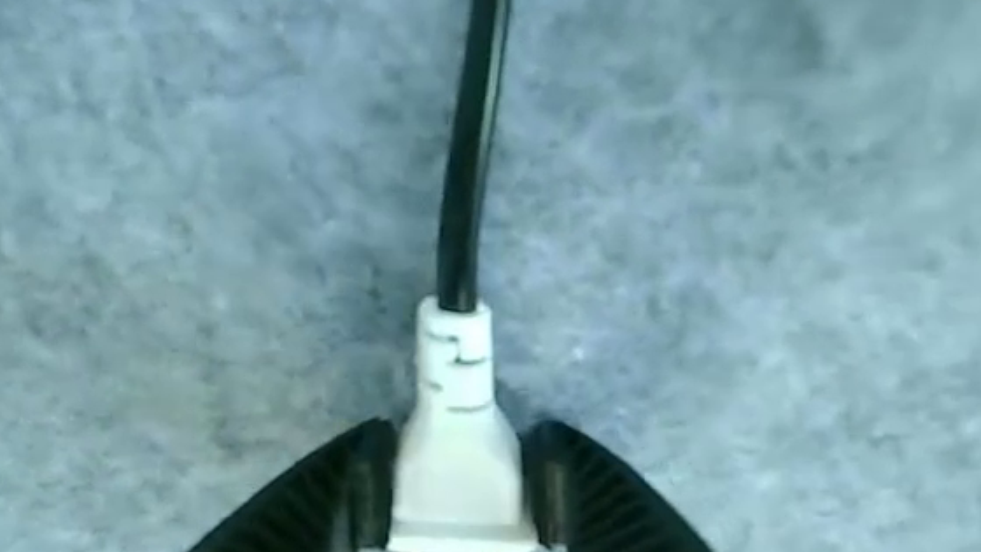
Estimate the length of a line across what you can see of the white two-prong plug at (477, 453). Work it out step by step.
Actual size ≈ 1.8 cm
Edge pixels: (399, 446), (521, 458)
Size in pixels = sqrt((521 - 399)^2 + (458 - 446)^2) = 123 px
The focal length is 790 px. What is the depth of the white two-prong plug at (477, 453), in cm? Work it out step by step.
Distance from the camera = focal length * actual size / size in pixels = 790 * 1.8 / 123 = 11.6 cm
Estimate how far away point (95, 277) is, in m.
0.12
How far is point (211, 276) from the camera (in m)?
0.12
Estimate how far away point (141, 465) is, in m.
0.14
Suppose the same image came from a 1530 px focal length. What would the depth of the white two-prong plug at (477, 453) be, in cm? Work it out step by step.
Distance from the camera = focal length * actual size / size in pixels = 1530 * 1.8 / 123 = 22.4 cm
